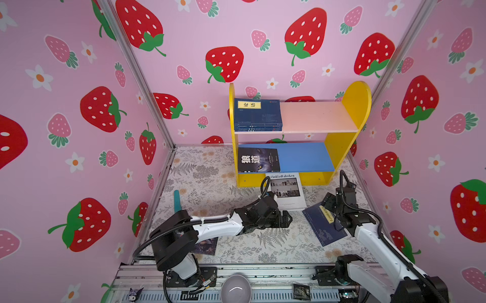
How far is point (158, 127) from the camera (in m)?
1.12
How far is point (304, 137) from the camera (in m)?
1.24
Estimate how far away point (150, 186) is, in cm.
102.7
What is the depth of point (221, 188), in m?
1.03
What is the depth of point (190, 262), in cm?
58.9
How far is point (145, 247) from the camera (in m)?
0.39
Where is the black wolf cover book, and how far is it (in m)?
(251, 159), 0.953 m
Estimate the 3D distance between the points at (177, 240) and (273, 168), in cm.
58.2
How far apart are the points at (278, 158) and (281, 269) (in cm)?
50.8
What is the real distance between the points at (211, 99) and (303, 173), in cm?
67.2
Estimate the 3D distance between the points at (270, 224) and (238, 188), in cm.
35.1
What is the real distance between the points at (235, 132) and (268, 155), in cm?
31.0
